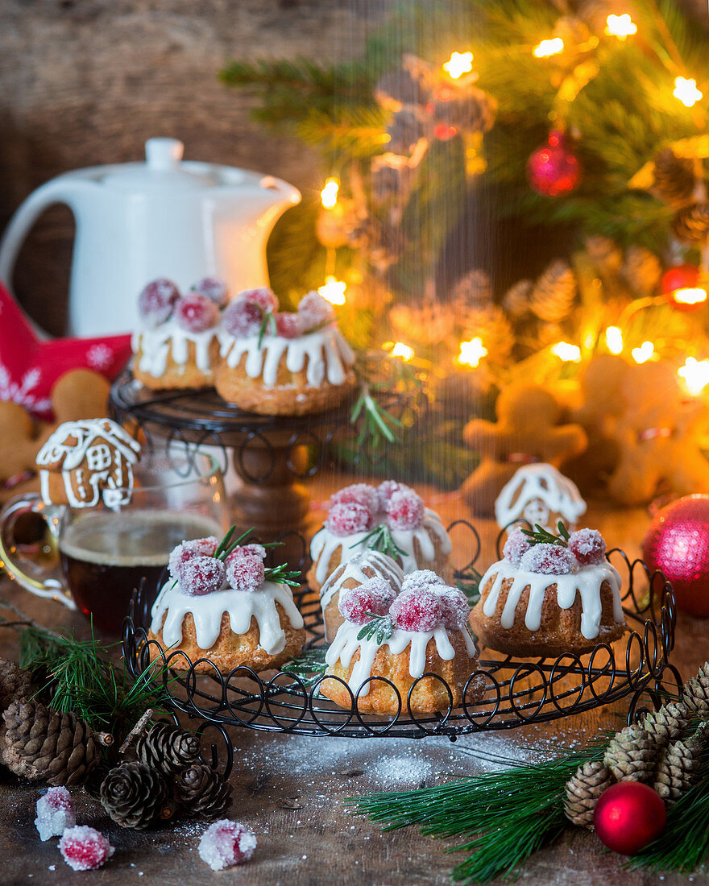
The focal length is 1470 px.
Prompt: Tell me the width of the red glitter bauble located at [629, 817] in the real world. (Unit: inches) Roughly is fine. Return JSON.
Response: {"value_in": 1}

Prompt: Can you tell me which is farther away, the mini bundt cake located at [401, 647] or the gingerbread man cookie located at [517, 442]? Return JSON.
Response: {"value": "gingerbread man cookie"}

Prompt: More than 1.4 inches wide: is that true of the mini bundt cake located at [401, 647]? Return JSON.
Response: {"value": true}

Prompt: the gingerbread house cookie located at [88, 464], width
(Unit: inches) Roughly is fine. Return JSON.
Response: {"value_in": 2}

